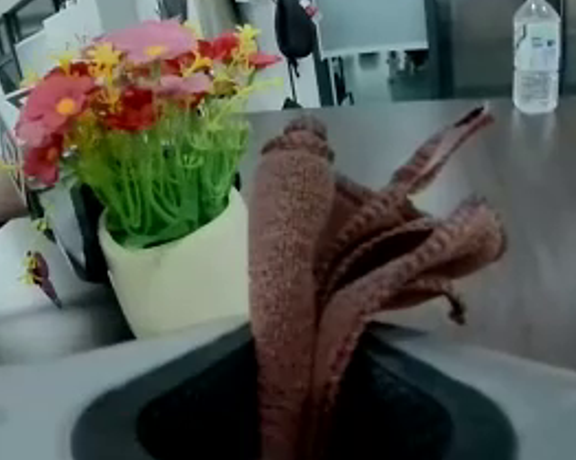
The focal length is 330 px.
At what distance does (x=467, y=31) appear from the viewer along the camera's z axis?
1.838 m

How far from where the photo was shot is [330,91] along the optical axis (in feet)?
8.361

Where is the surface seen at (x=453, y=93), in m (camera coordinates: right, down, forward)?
(1.233, -0.965, 2.136)

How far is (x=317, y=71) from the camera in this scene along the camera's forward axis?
2368 millimetres

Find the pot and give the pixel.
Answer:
(174, 269)

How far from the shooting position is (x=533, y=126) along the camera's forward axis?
387 mm

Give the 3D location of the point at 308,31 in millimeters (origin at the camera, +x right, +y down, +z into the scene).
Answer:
(120, -1175, 1751)

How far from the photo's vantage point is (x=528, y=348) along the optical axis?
16.5 cm

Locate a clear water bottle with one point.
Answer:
(539, 49)

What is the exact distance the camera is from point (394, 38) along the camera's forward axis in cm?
206.4

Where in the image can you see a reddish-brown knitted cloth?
[333, 245]

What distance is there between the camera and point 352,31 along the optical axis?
2.154m

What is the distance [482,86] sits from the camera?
2025 millimetres
